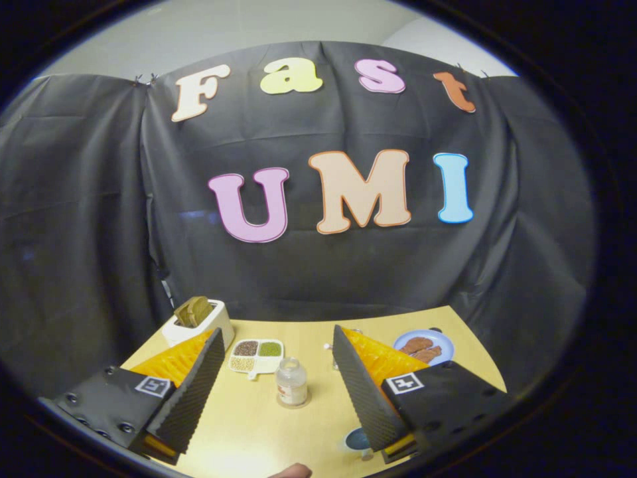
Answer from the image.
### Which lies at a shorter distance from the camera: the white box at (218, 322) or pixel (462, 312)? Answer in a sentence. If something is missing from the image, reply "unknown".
The closer one is the white box at (218, 322).

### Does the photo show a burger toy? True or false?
False

